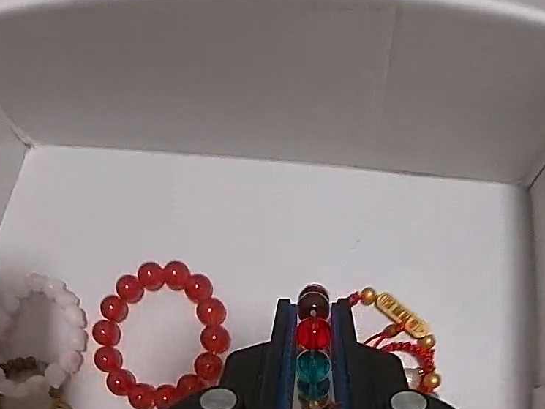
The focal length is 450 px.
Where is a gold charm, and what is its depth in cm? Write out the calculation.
Position in the image: (385, 300)
Edge pixels: (377, 296), (427, 336)
Apparent size = √((427 - 377)² + (336 - 296)²) = 64 px
Real size ≈ 3.1 cm
Depth = focal length · real size / apparent size = 450 · 3.1 / 64 = 21.8 cm
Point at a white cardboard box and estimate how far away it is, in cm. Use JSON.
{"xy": [352, 78], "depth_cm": 18.6}
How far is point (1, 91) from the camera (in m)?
0.21
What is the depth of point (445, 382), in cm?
20.0
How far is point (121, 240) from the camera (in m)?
0.23
